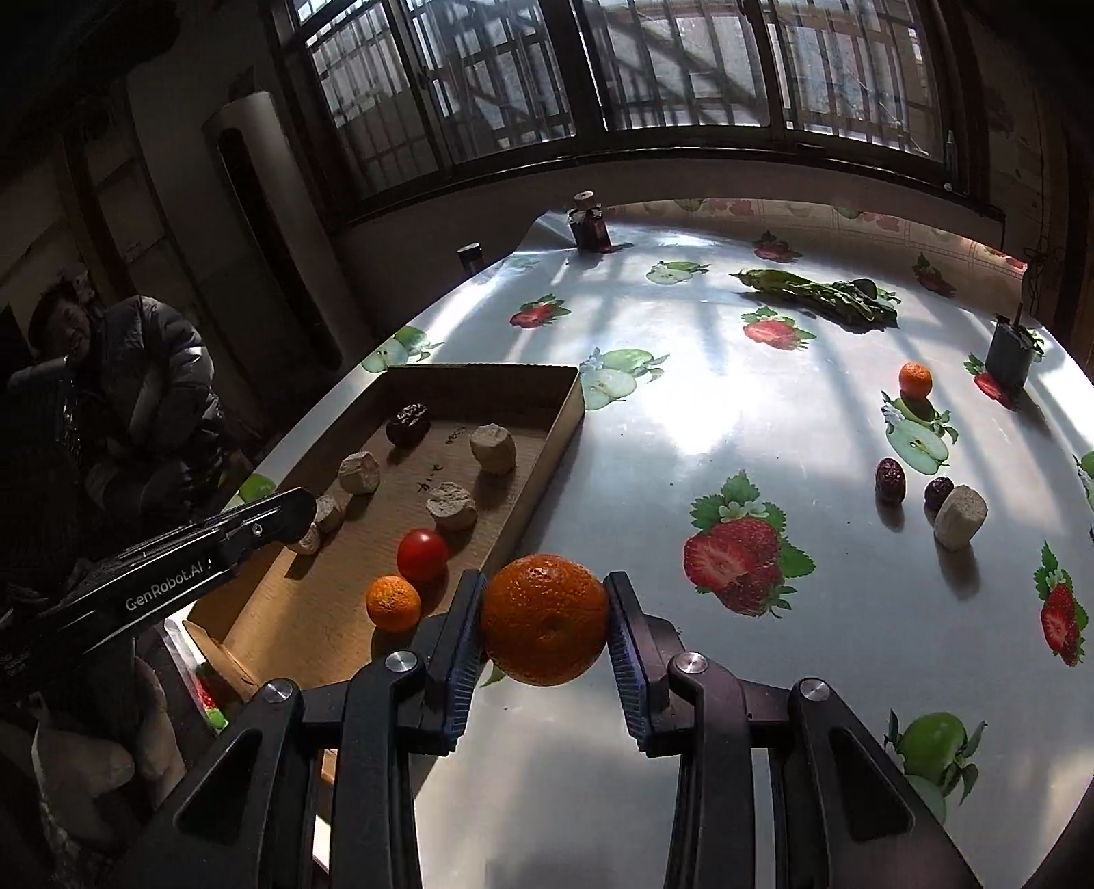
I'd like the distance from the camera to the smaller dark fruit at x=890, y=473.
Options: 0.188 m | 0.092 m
0.188 m
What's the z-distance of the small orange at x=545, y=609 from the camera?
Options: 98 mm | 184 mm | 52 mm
98 mm
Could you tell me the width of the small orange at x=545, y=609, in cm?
3.2 cm
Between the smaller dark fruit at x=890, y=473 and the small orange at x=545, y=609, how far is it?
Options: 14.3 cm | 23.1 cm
23.1 cm
